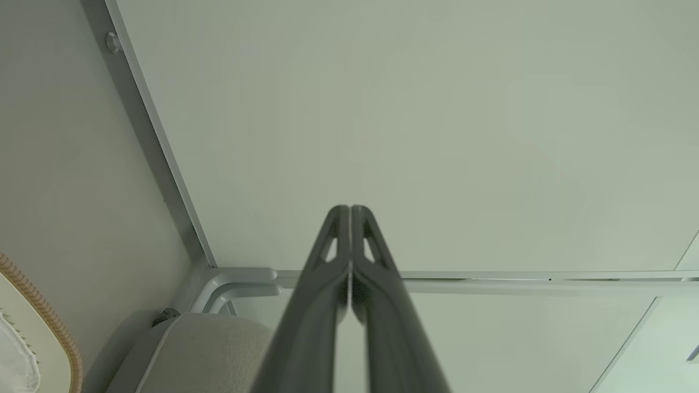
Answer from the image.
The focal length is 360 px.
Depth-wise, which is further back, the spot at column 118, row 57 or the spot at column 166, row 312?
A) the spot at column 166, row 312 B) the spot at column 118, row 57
A
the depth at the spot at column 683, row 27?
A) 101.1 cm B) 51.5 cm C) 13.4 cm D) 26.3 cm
B
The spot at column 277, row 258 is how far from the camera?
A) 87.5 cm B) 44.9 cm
A
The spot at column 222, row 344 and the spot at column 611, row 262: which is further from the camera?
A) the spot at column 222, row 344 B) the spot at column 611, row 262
B
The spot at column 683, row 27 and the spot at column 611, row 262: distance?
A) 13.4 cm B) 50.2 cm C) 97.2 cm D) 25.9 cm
B
